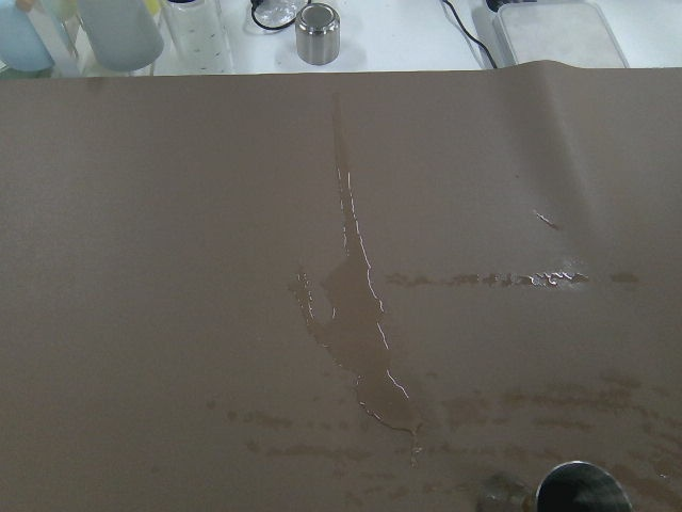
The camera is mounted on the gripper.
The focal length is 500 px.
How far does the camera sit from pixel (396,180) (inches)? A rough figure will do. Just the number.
18
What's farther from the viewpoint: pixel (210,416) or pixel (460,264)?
pixel (460,264)
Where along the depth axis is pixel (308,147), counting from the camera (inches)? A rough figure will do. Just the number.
18
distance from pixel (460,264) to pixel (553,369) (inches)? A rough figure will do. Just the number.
4
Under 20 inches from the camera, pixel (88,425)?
Yes
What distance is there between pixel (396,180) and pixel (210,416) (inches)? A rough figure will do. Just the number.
10
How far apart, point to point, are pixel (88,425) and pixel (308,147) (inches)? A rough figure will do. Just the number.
11
